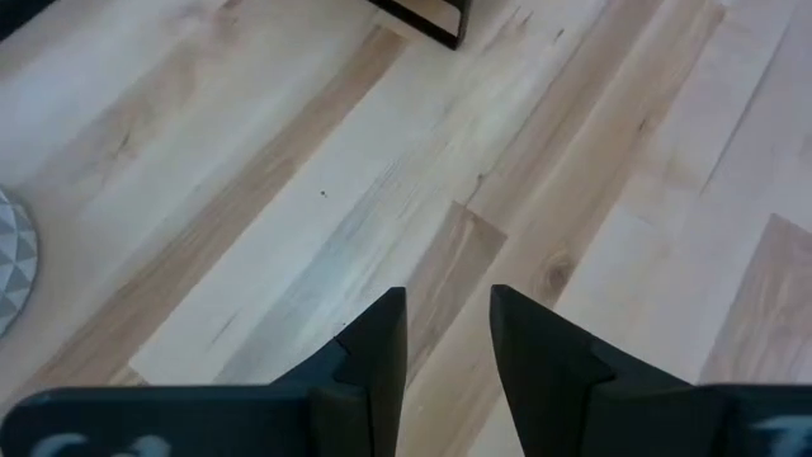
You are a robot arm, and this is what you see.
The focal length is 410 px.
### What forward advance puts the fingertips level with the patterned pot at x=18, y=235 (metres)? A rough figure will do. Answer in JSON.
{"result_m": 0.11}

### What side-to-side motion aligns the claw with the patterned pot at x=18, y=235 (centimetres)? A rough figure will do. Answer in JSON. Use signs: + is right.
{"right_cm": -22}

